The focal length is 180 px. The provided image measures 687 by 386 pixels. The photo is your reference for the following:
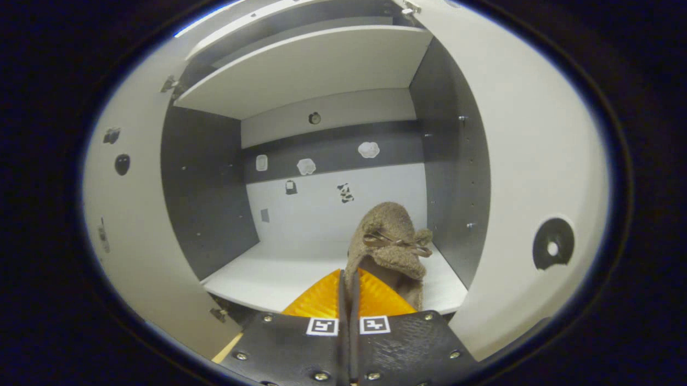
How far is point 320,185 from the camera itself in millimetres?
425

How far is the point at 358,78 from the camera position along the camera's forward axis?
30.6 centimetres

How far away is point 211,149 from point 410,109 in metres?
0.491

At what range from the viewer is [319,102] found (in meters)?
0.389

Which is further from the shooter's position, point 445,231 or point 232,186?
point 232,186

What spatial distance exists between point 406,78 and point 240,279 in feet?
1.994

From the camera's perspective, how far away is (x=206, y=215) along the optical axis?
307mm

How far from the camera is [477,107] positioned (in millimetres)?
126

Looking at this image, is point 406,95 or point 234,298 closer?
point 234,298

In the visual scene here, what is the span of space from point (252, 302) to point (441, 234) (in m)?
0.380

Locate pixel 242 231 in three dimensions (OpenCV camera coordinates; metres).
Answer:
(-0.280, 0.118, 0.424)

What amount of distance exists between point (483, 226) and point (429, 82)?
26.6 cm

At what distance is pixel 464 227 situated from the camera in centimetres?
20.8

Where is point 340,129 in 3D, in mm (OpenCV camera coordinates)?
(-8, -169, 393)

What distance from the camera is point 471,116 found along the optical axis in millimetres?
144

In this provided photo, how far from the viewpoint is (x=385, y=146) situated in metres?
0.383

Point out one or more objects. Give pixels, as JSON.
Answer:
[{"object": "fuzzy brown fabric slipper", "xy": [391, 244]}]

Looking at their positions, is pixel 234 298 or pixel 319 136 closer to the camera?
pixel 234 298
